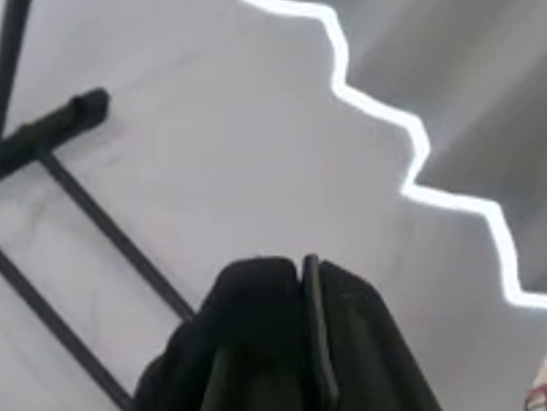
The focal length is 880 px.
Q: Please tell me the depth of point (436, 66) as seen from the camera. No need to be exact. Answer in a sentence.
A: It's 1.34 m away.
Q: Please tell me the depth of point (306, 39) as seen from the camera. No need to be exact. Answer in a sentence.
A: It's 1.43 m away.
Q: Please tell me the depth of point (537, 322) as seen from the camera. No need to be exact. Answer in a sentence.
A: It's 1.34 m away.
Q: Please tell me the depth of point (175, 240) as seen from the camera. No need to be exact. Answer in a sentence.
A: It's 1.15 m away.
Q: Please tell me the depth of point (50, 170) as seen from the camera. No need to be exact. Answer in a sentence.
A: It's 1.13 m away.
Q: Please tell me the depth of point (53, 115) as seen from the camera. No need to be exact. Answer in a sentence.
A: It's 1.15 m away.
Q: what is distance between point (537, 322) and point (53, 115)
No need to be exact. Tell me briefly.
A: 0.77 m
